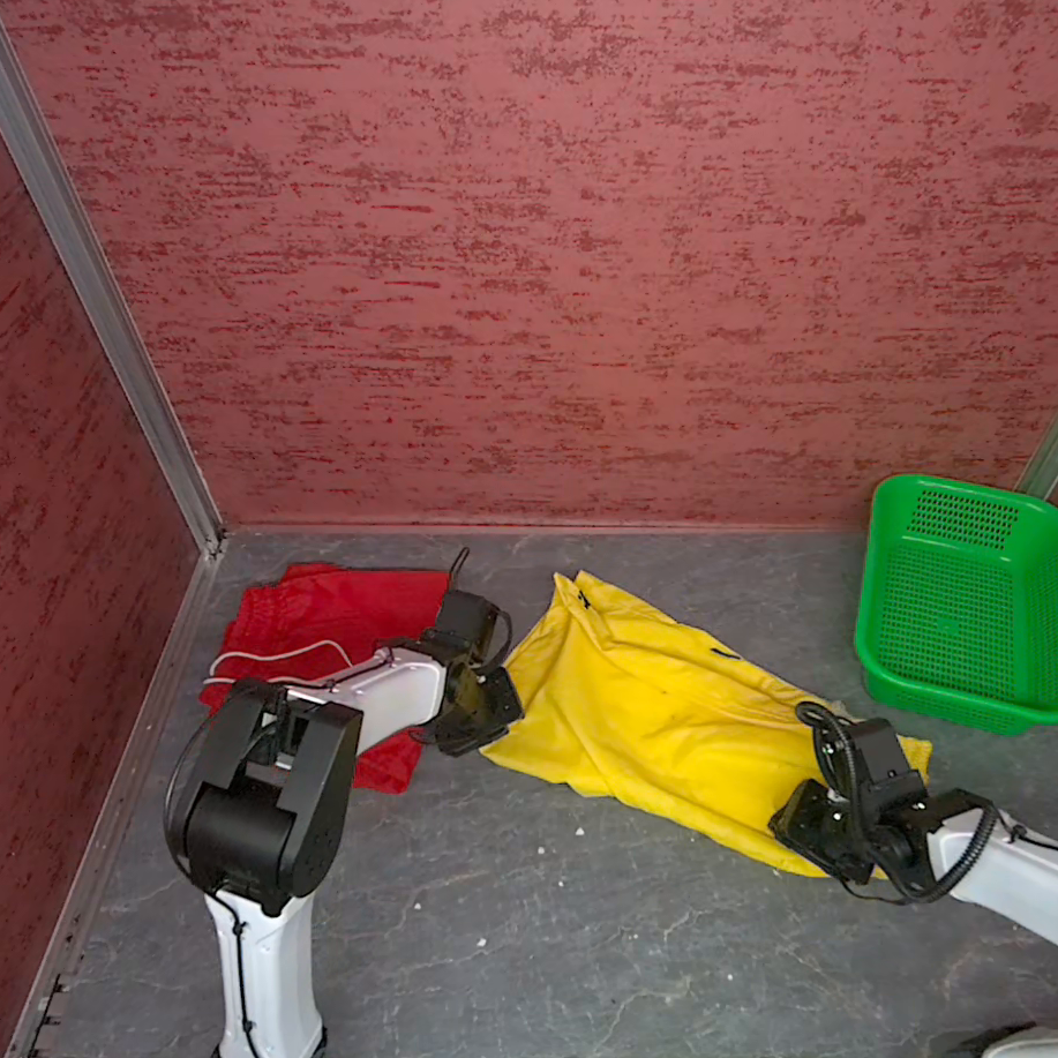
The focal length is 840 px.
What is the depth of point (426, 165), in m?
0.86
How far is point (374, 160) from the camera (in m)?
0.86
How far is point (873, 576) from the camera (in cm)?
106.8
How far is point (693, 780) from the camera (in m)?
0.97
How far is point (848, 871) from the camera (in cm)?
82.6
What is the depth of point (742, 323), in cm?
100.9
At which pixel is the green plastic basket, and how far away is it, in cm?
(974, 612), 113.7 cm
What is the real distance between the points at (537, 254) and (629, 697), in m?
0.53
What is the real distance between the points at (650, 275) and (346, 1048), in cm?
87.2
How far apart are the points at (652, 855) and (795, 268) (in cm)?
68.3
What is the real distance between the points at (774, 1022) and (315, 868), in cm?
50.6
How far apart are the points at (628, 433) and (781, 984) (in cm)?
69.6
